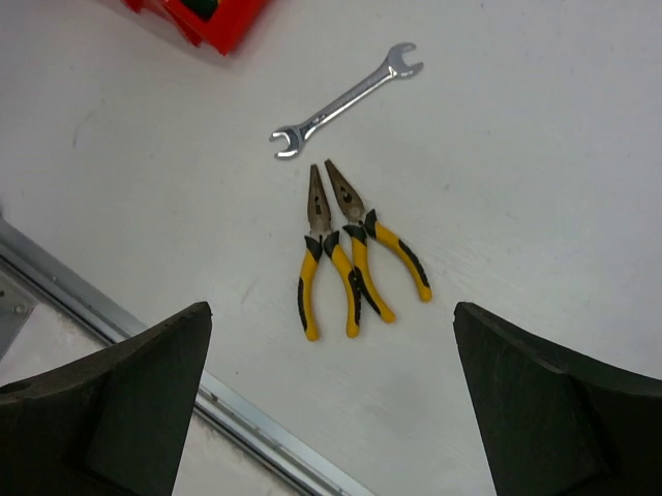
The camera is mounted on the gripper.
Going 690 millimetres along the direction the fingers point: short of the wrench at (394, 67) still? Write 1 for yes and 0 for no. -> 0
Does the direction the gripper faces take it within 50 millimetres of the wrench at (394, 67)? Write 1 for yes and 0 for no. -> 0
